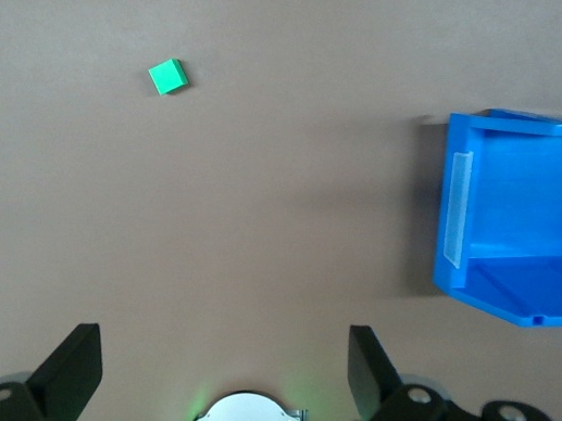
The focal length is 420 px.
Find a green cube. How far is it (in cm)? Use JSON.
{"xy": [169, 76], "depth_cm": 52.9}
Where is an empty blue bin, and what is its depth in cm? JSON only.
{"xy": [522, 220], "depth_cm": 60.1}
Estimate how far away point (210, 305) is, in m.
0.657
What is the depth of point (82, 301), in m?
0.661
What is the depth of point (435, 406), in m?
0.100
